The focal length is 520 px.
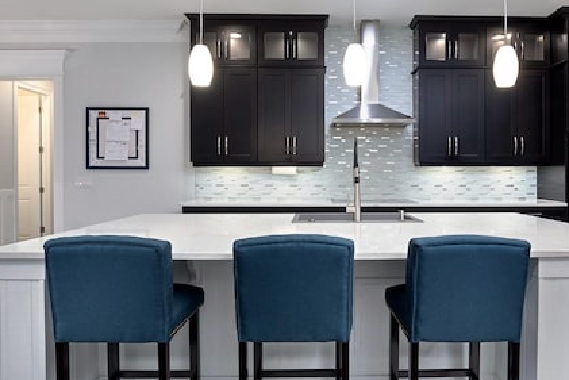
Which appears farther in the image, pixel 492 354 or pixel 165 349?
pixel 492 354

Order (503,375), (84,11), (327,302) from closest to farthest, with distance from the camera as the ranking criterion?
1. (327,302)
2. (503,375)
3. (84,11)

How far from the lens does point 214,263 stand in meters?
2.43

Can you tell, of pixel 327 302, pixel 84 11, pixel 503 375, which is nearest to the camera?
pixel 327 302

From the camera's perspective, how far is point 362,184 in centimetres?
548

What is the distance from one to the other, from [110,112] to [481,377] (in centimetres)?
451

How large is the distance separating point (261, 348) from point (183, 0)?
356 centimetres

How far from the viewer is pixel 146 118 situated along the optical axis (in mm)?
5505

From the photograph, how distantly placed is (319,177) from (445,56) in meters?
1.78

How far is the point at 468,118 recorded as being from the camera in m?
5.03

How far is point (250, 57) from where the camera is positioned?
5.11m

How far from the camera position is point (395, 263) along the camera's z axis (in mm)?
2383

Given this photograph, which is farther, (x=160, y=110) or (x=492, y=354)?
(x=160, y=110)

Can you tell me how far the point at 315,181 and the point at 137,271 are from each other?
377cm

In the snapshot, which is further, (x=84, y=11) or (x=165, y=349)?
(x=84, y=11)

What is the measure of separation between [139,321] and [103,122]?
13.5 ft

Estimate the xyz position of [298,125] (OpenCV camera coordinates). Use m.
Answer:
(0.14, -0.64, 5.11)

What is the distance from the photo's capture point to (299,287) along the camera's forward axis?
1.78 metres

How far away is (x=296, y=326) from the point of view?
1.81 meters

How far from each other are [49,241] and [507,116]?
14.7ft

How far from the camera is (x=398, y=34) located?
5.37m

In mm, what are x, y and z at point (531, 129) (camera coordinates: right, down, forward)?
(2507, -617, 5005)

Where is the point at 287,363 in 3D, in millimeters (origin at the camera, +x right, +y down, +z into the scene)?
(17, 806, 2413)
